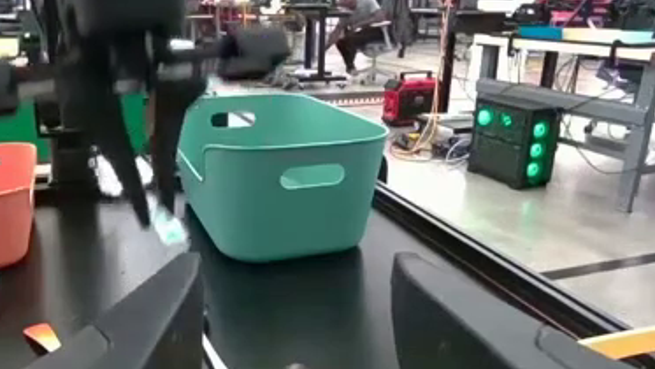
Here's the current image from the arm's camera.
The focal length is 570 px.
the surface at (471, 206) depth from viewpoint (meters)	3.32
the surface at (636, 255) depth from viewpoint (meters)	2.77
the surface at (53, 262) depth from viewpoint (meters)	0.52
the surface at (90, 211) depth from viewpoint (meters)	0.65
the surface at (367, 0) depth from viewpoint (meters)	4.97
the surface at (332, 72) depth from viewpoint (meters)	5.05
